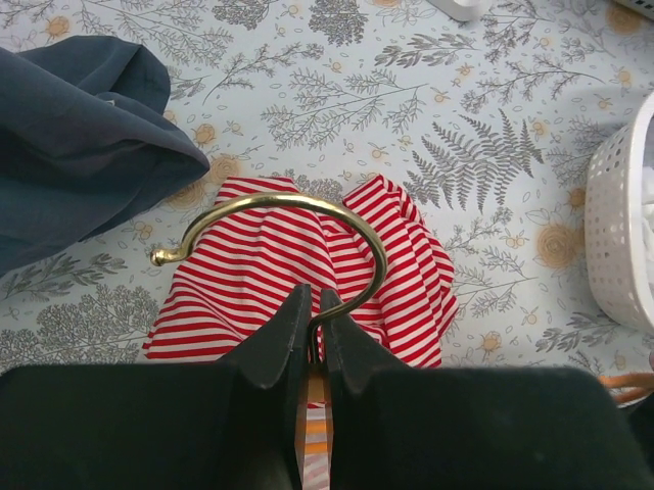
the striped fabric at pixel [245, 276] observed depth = 33.4 cm.
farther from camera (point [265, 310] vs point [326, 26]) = Point [326, 26].
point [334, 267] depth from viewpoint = 33.7 cm.
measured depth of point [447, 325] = 36.1 cm.
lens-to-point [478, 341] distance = 38.0 cm.
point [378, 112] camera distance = 39.4 cm.
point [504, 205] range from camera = 39.6 cm.
